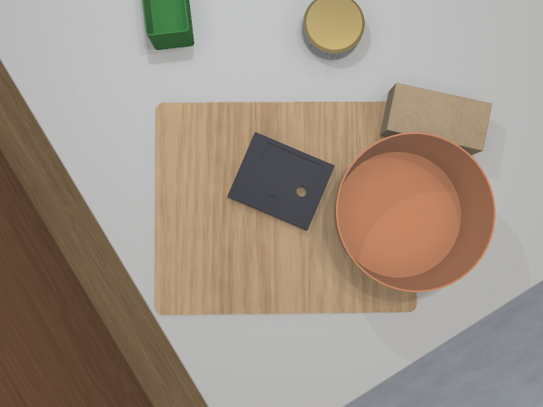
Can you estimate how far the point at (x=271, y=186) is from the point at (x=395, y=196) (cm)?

17.5 centimeters

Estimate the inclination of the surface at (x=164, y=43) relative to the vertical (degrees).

0°

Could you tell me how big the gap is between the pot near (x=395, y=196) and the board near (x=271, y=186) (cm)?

1.8 centimeters

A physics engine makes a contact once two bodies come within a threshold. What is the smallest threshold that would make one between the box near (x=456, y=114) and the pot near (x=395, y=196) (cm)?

0.8 centimeters

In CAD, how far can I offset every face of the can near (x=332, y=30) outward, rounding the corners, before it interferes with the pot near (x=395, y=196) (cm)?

14.2 centimeters

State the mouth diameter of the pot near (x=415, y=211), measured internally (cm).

19.4 centimeters

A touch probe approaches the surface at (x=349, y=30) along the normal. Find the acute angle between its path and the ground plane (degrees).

90°

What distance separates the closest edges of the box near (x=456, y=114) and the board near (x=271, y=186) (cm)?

7.8 centimeters

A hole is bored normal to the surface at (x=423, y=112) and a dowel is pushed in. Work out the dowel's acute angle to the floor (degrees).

90°

